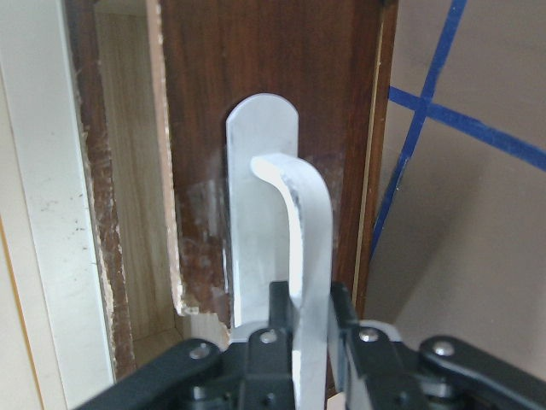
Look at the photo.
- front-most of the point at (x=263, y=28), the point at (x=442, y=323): The point at (x=263, y=28).
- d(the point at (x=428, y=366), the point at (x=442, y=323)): 20 cm.
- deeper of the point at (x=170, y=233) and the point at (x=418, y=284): The point at (x=418, y=284).
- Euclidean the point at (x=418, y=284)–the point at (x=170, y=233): 21 cm.
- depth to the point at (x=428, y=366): 10 cm.
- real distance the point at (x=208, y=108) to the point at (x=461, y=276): 21 cm.
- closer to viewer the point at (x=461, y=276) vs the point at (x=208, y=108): The point at (x=208, y=108).
